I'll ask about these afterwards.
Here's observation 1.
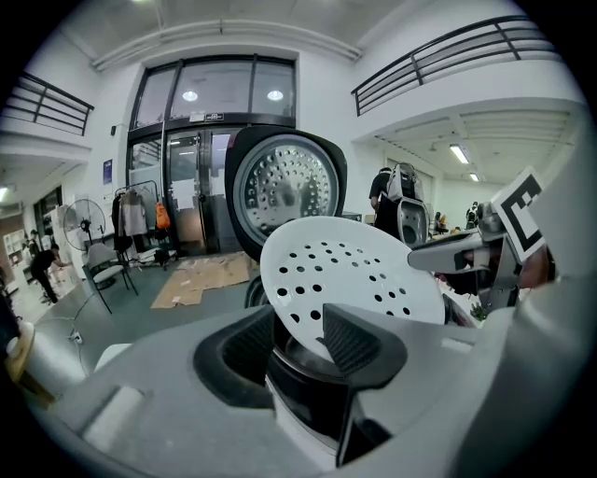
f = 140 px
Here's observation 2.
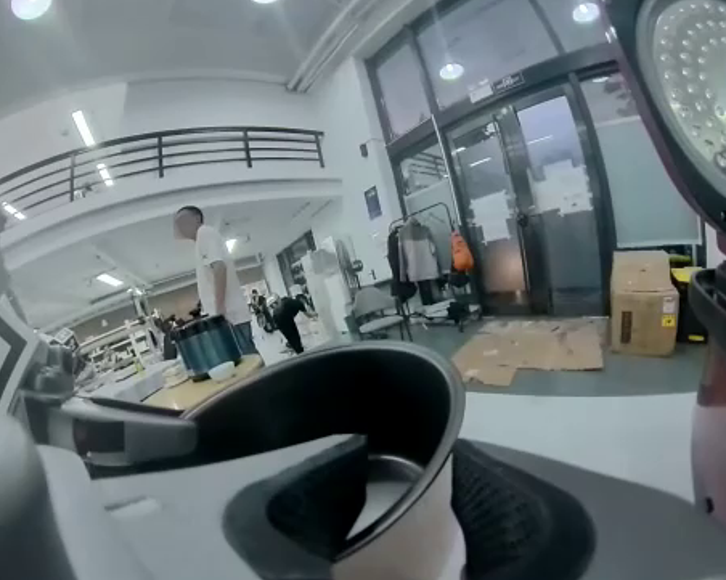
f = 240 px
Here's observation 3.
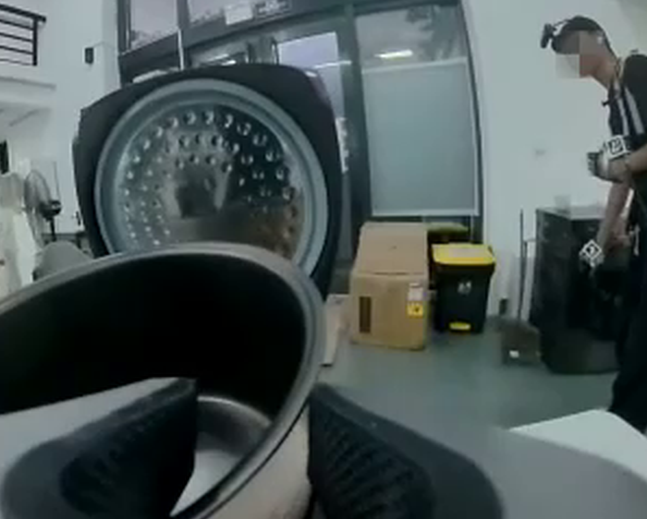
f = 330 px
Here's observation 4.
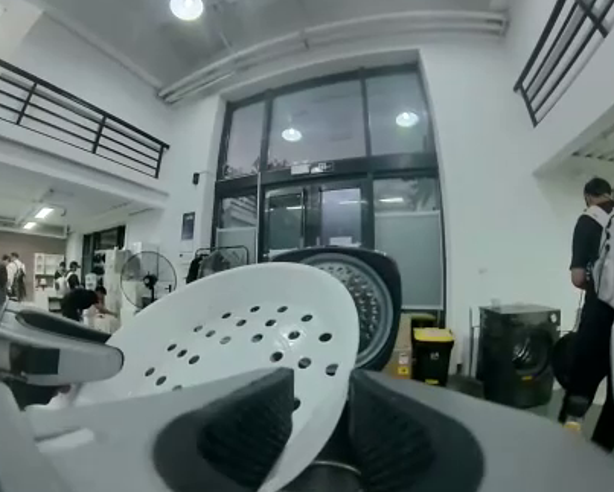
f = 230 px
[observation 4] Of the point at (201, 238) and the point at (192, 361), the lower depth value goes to the point at (192, 361).
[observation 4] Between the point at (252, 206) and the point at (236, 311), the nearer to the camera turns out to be the point at (236, 311).
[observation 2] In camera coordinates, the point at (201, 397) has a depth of 70 cm.
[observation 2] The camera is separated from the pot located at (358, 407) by 17 cm.
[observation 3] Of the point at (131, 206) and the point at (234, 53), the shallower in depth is the point at (131, 206).
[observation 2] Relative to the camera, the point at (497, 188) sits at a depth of 242 cm.
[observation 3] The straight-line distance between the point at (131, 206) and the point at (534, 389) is 203 cm.
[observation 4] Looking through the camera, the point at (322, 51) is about 315 cm away.
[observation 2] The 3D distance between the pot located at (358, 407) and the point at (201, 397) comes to 80 cm.
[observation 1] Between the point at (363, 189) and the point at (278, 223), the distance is 330 cm.
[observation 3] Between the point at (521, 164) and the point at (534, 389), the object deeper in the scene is the point at (521, 164).
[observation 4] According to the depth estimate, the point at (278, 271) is 21 cm from the camera.
